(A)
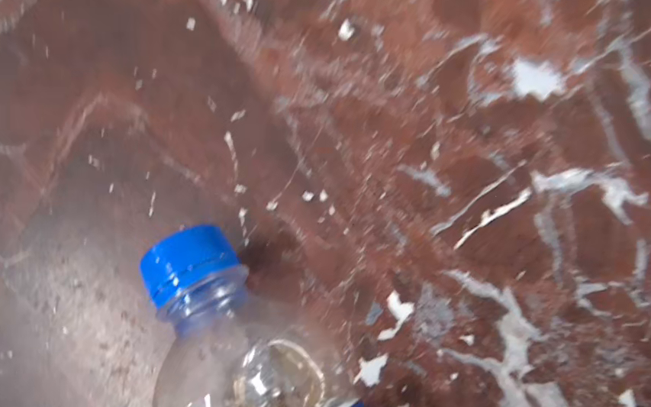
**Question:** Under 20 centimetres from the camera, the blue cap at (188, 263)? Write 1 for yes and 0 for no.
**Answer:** 1

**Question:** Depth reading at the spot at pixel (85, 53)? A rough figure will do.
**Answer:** Approx. 23 centimetres.

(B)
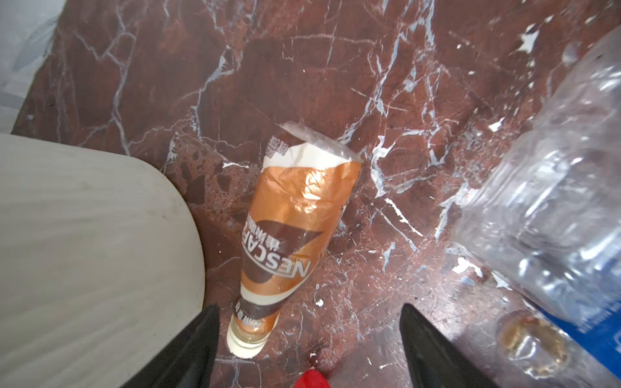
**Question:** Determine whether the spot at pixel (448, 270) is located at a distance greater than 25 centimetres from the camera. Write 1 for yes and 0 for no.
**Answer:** 0

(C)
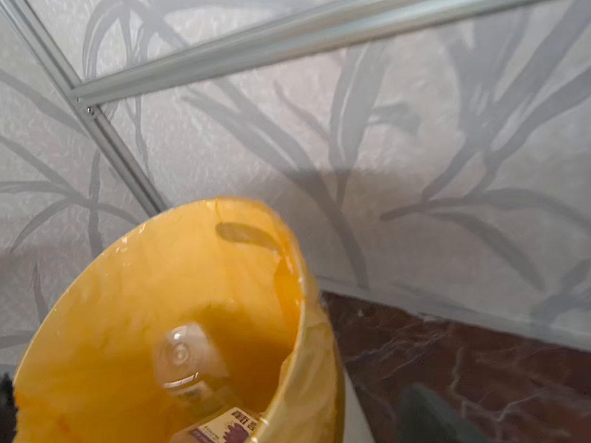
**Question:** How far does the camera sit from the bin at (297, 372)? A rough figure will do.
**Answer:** Approx. 23 centimetres.

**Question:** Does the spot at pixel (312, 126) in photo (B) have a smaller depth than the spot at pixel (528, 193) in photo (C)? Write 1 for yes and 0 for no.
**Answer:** 1

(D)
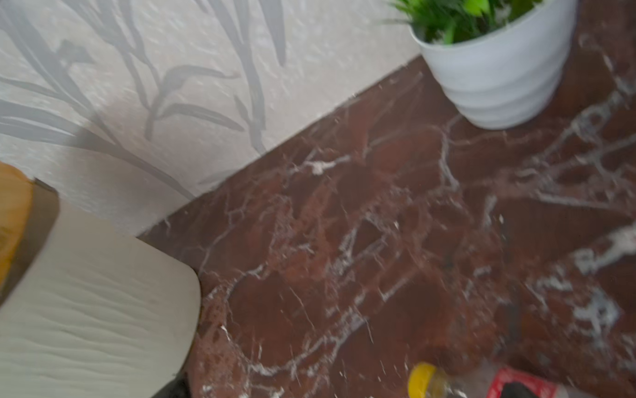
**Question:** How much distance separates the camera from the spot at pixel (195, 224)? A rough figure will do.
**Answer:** Approx. 60 centimetres.

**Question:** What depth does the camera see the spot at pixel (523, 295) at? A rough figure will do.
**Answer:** Approx. 23 centimetres.

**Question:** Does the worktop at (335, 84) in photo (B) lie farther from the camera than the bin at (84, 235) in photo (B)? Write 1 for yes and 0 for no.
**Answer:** 1

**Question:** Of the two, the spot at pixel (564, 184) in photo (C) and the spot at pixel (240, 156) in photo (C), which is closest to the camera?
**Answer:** The spot at pixel (564, 184) in photo (C).

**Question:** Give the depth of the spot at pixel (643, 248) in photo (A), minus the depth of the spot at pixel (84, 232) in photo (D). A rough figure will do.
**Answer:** -19 centimetres.

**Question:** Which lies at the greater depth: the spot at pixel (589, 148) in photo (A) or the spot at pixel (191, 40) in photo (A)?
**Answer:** The spot at pixel (191, 40) in photo (A).

